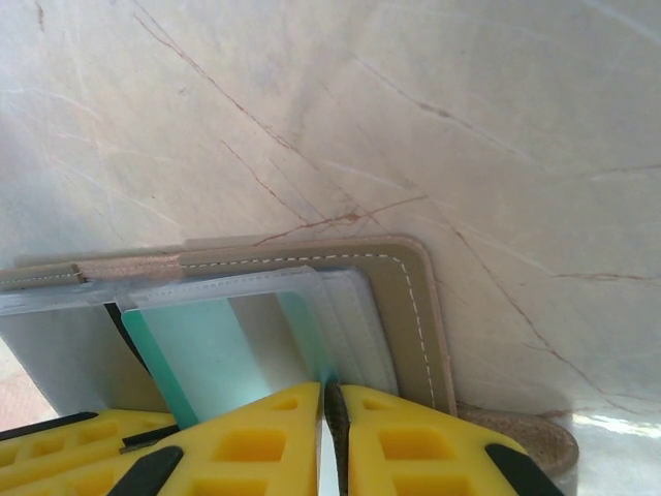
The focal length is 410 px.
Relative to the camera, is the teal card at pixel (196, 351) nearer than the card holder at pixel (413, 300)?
No.
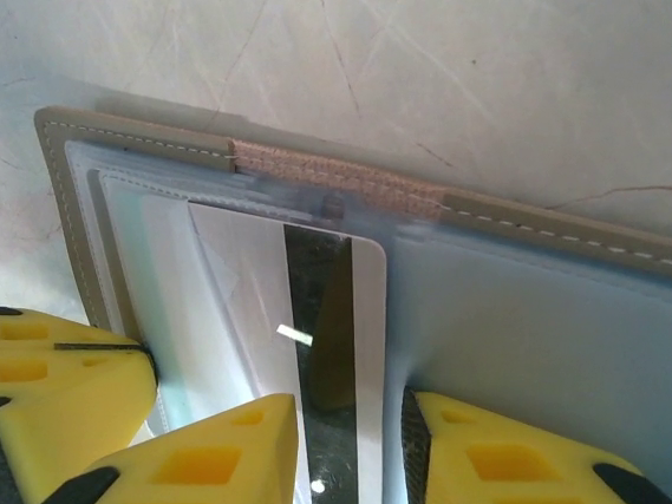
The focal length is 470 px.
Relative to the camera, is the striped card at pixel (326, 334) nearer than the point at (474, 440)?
No.
